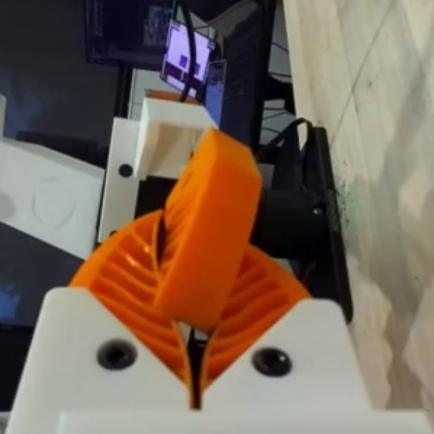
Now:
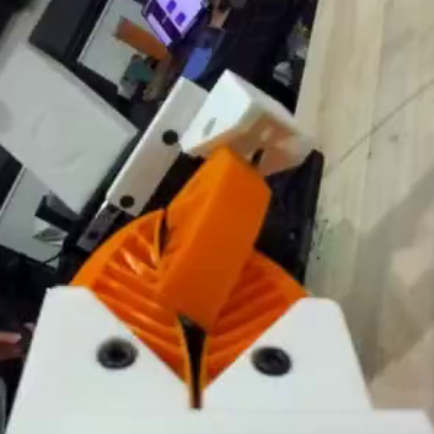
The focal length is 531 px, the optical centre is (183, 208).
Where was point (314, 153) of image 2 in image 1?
[314, 129]
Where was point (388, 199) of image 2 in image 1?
[381, 141]
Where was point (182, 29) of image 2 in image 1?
[201, 76]
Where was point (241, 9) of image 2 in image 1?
[230, 36]
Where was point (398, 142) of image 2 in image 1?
[373, 87]
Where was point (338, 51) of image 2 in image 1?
[309, 32]
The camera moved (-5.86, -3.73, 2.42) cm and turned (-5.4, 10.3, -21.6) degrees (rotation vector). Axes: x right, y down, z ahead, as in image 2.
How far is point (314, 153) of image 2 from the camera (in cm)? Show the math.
Same point in image 1: (314, 129)
Lens distortion: small
With the camera's turn undone = (314, 129) rotated by (5.4, -10.3, 21.6) degrees = (248, 117)
Parallax in x = 248 - 314 = -66 px
Pixels from centre = 248 - 183 = 65 px
Depth = (focal length · move right - pixels from centre · move ahead) / parallax = (531 · (-5.86) - 65 · 2.42) / (-66) = (-3111.66 - 157.3) / (-66) = -3268.96 / (-66) = 49.5 cm
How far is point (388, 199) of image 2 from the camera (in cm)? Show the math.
Same point in image 1: (381, 141)
Lens distortion: small
With the camera's turn undone = (381, 141) rotated by (5.4, -10.3, 21.6) degrees = (301, 153)
Parallax in x = 301 - 388 = -87 px
Pixels from centre = 301 - 183 = 118 px
Depth = (focal length · move right - pixels from centre · move ahead) / parallax = (531 · (-5.86) - 118 · 2.42) / (-87) = (-3111.66 - 285.56) / (-87) = -3397.22 / (-87) = 39.0 cm
